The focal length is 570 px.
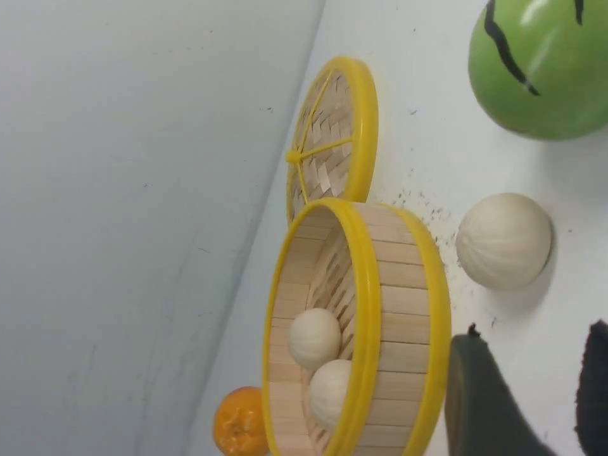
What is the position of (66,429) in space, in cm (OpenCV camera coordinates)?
(-39.7, 33.8, 96.3)

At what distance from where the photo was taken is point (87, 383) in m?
0.937

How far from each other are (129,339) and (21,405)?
0.644 feet

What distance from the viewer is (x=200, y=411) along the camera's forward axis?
104.1 centimetres

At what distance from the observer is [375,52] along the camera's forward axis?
55.4 cm

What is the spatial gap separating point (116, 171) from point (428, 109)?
0.492 metres

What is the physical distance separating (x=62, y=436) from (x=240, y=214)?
1.609ft

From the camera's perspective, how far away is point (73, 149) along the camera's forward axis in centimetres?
75.8

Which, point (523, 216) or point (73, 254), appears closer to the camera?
point (523, 216)

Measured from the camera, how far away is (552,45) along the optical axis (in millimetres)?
229

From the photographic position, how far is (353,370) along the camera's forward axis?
359 millimetres

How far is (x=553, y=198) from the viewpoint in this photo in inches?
11.99

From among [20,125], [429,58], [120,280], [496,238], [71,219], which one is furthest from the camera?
[120,280]

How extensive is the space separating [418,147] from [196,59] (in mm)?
395

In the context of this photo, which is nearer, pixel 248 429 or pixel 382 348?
pixel 382 348

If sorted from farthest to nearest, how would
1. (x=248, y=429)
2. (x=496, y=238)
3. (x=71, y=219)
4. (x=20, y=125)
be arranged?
(x=71, y=219) > (x=20, y=125) > (x=248, y=429) > (x=496, y=238)

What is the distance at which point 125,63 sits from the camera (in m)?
0.719

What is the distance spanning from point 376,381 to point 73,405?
749 mm

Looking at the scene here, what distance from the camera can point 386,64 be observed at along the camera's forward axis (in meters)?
0.524

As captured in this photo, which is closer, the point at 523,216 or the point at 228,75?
the point at 523,216

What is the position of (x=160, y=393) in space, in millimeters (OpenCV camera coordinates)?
(-250, 289, 999)

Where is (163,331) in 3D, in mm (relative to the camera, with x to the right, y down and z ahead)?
(-231, 171, 947)

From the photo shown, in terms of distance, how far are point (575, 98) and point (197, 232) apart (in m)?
0.701
